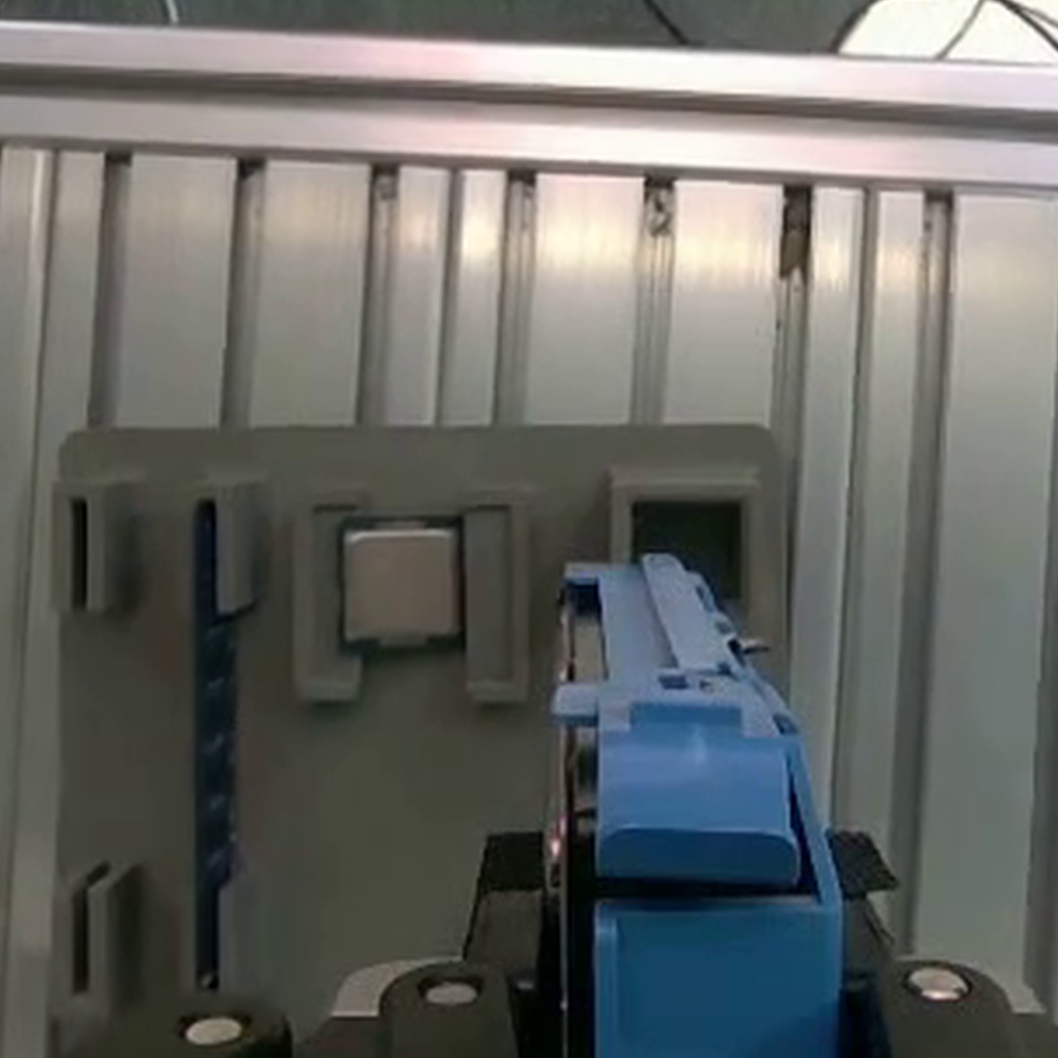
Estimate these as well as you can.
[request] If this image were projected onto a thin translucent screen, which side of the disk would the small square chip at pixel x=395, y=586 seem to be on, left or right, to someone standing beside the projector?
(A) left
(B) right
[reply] A
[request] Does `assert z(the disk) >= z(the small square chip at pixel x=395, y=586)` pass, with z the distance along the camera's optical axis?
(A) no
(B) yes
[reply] A
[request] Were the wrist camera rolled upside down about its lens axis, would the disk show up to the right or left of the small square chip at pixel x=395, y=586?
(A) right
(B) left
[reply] B
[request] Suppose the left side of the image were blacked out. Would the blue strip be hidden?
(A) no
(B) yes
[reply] B
